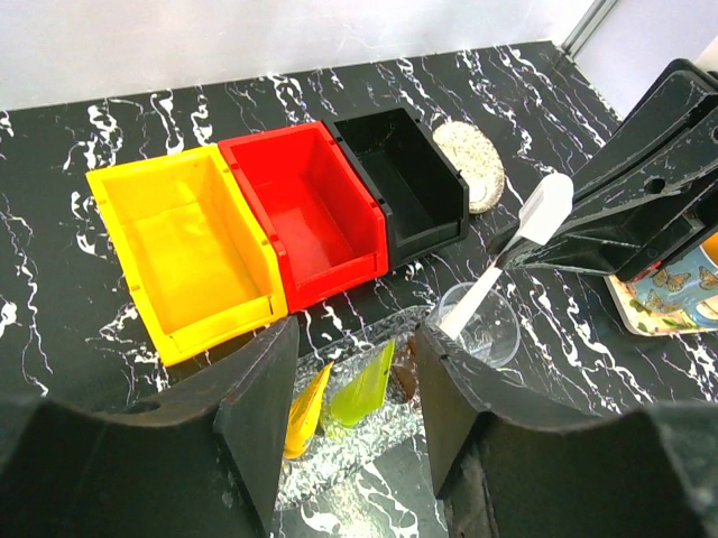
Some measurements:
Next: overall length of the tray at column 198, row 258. 18.4 cm.
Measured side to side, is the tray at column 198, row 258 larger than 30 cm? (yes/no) No.
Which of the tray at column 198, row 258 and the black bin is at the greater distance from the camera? The black bin.
